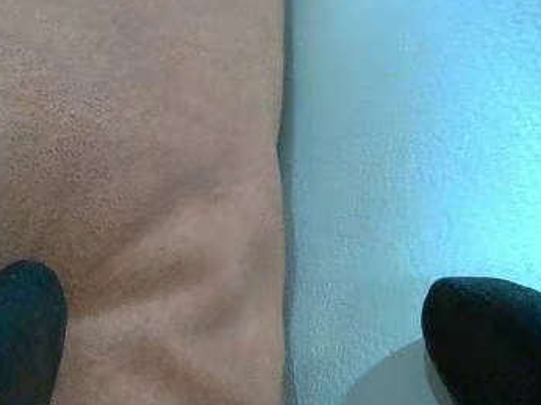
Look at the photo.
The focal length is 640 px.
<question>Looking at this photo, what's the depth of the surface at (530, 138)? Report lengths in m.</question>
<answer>0.134 meters</answer>
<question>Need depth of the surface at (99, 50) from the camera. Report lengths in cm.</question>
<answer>12.7 centimeters</answer>
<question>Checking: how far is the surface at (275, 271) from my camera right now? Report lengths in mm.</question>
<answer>155 millimeters</answer>
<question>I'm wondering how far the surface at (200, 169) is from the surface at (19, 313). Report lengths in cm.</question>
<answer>6.6 centimeters</answer>
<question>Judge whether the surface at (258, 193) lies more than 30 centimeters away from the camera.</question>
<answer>no</answer>
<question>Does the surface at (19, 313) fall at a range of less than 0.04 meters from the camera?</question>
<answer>no</answer>
